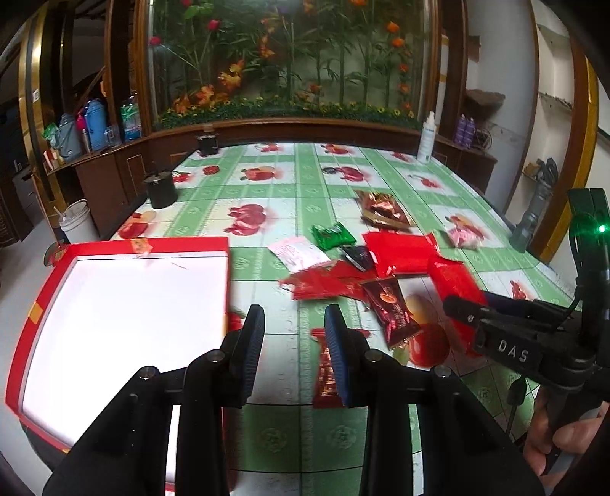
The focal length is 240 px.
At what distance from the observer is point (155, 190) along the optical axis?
365 millimetres

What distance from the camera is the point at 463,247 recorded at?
303mm

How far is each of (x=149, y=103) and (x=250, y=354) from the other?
5.301ft

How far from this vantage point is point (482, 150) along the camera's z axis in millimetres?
1171

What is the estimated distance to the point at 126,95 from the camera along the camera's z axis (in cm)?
101.0

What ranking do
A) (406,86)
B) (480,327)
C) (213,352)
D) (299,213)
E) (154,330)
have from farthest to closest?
(406,86)
(299,213)
(154,330)
(480,327)
(213,352)

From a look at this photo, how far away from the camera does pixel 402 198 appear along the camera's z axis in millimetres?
429

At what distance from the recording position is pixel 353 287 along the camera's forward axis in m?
0.232

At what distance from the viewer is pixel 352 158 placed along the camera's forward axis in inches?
23.77

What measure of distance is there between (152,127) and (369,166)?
136.4 centimetres

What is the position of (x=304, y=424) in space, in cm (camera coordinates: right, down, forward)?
(0.9, 13.4, 14.4)

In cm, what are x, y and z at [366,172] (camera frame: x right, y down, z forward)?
(17.4, -18.8, 52.5)

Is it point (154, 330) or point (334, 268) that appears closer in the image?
point (154, 330)

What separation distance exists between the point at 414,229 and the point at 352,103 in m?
1.242

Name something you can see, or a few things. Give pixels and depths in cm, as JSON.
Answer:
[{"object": "green packet", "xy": [333, 235], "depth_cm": 30.0}, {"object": "dark brown packet", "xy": [392, 309], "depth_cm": 20.5}, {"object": "white bottle", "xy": [426, 137], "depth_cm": 58.8}]

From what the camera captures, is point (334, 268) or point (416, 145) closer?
point (334, 268)

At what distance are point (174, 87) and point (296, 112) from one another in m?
0.794

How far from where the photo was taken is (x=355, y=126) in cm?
121.2
